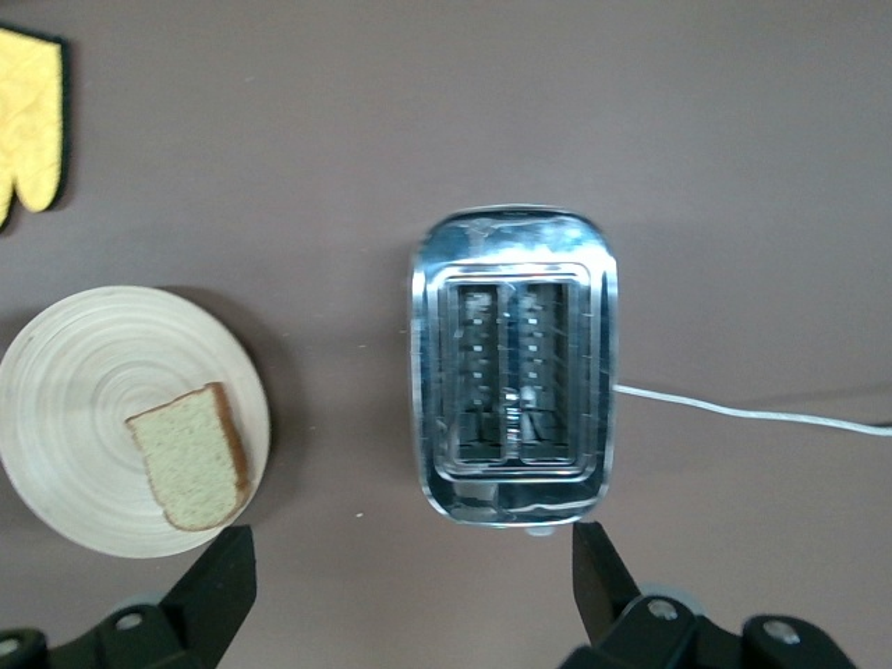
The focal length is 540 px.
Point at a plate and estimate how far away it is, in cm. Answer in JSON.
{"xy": [113, 351], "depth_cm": 59.4}
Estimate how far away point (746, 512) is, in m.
0.600
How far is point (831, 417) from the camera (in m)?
0.582
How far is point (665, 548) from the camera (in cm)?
60.9
